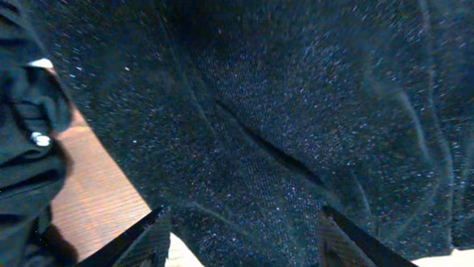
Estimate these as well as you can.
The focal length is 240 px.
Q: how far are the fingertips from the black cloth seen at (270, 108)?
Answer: About 17.3cm.
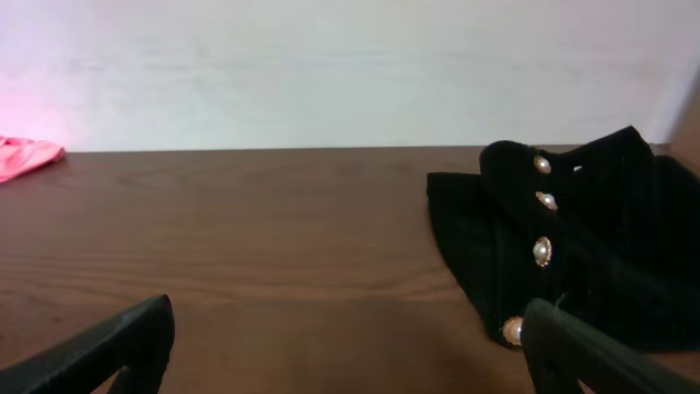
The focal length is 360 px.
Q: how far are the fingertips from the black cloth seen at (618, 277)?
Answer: About 26.5cm.
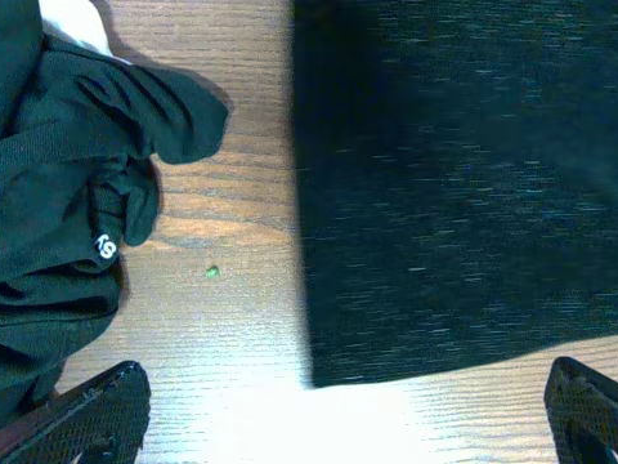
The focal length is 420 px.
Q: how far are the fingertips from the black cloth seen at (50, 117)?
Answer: About 21.1cm.
